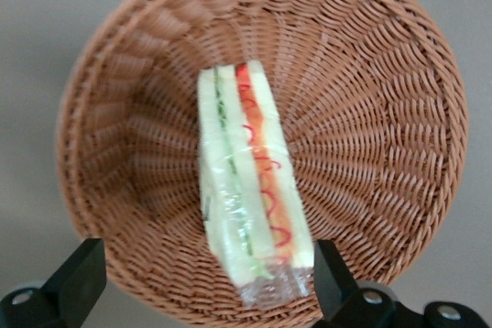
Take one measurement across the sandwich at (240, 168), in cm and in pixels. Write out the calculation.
Physical size ≈ 16.0 cm
Edges: (213, 68), (277, 305)
Size in pixels = √((277 - 213)² + (305 - 68)²) = 245 px
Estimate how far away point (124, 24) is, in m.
0.22
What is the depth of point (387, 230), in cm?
30.0
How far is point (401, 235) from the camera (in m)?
0.29
